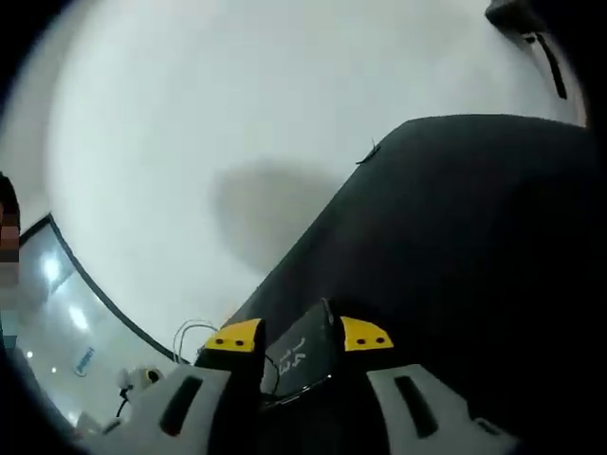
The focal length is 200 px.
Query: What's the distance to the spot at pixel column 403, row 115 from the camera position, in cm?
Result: The spot at pixel column 403, row 115 sits about 29 centimetres away.
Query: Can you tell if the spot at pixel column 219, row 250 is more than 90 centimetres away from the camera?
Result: No.
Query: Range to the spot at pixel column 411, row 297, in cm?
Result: Somewhere near 9 centimetres.
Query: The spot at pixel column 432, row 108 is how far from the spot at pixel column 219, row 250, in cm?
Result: That's roughly 56 centimetres.
